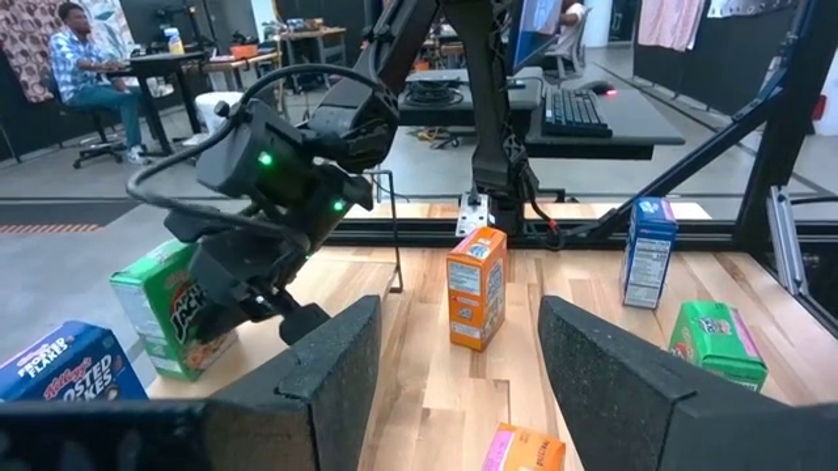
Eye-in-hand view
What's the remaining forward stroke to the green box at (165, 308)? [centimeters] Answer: 24.2cm
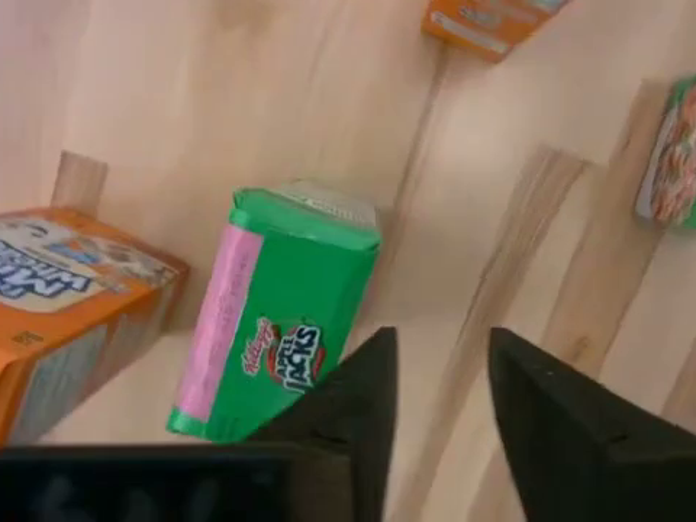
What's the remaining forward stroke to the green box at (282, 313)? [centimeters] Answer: 1.4cm
